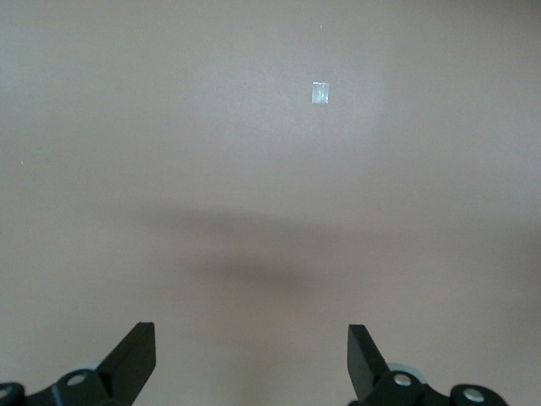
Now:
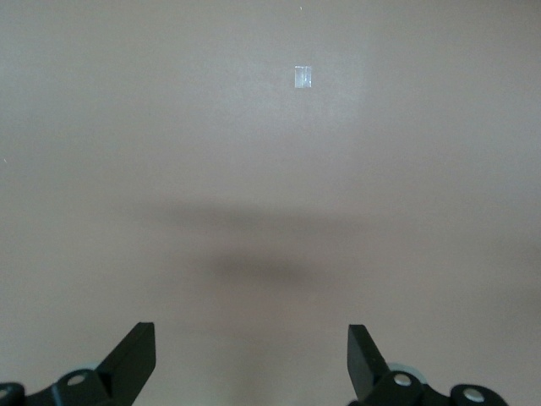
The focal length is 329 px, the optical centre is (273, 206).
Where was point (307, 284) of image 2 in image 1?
[315, 296]
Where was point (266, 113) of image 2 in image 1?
[283, 127]
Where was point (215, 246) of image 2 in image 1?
[225, 255]
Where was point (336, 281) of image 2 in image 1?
[344, 294]
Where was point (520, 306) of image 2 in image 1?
[524, 326]
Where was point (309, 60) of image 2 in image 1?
[327, 77]
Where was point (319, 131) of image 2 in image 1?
[334, 146]
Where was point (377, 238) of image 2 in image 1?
[386, 253]
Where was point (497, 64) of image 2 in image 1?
[509, 89]
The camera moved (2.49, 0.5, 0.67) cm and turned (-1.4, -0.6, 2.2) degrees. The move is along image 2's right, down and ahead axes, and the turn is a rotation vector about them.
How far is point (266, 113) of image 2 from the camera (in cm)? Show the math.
In image 1: (283, 127)
Lens distortion: small
With the camera's turn undone = (283, 127) rotated by (1.4, 0.6, -2.2) degrees = (283, 118)
Shift in x = 283 − 266 = 17 px
Pixels from centre = 283 − 273 = 10 px
Depth = (focal length × move right − pixels from centre × move ahead) / shift = (329 × 2.49 − 10 × 0.67) / 17 = (819.21 − 6.7) / 17 = 812.51 / 17 = 47.8 cm
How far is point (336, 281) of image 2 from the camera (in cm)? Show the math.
In image 1: (344, 294)
Lens distortion: small
With the camera's turn undone = (344, 294) rotated by (1.4, 0.6, -2.2) degrees = (350, 283)
Shift in x = 350 − 336 = 14 px
Pixels from centre = 350 − 273 = 77 px
Depth = (focal length × move right − pixels from centre × move ahead) / shift = (329 × 2.49 − 77 × 0.67) / 14 = (819.21 − 51.59) / 14 = 767.62 / 14 = 54.8 cm
